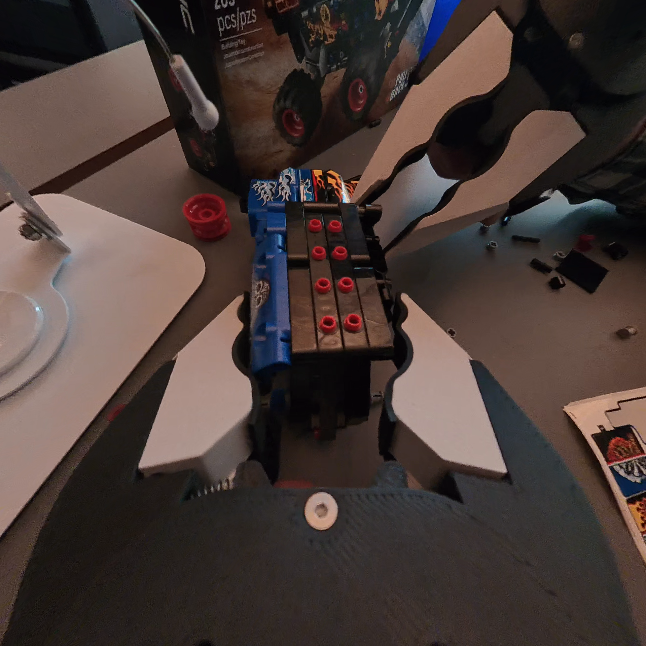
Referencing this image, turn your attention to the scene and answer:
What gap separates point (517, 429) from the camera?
6.8 centimetres

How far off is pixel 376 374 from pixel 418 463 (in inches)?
4.31

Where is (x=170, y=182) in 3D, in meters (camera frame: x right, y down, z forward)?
(-0.135, -0.124, 0.240)

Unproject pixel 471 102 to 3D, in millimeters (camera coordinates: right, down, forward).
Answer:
(68, -100, 123)

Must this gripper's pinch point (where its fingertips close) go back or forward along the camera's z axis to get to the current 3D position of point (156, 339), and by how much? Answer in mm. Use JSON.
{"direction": "forward", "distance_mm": 21}

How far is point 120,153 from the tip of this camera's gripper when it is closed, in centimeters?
25.6

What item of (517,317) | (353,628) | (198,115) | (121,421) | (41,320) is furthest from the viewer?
(517,317)

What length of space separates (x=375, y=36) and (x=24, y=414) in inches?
14.47

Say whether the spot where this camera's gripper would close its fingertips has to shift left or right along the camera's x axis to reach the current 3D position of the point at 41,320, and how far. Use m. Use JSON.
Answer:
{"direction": "left", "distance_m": 0.169}

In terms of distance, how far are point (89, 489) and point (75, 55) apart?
104.0 cm

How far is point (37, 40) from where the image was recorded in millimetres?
637

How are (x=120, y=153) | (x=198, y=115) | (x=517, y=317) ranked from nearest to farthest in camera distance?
(x=198, y=115)
(x=517, y=317)
(x=120, y=153)

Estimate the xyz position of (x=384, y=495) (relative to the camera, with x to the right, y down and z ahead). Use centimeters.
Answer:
(1.2, 3.3, 5.1)

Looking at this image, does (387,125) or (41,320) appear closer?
(41,320)

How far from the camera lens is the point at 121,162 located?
24.7cm

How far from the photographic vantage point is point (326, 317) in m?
0.09

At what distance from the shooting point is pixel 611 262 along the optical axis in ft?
0.77

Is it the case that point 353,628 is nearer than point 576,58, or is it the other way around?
point 353,628

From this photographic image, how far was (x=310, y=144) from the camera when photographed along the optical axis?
255mm

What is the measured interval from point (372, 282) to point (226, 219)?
0.16m

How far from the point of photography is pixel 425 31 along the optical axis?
0.28m

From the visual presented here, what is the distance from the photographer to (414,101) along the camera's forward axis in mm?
126

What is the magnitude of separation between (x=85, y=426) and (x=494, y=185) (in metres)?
0.24

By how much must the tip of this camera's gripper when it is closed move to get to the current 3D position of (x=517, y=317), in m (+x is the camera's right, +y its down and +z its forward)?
(0.145, 0.011, 0.051)

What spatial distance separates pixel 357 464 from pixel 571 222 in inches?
11.66

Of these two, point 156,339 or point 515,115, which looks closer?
point 515,115

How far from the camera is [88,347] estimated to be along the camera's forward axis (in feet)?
0.54
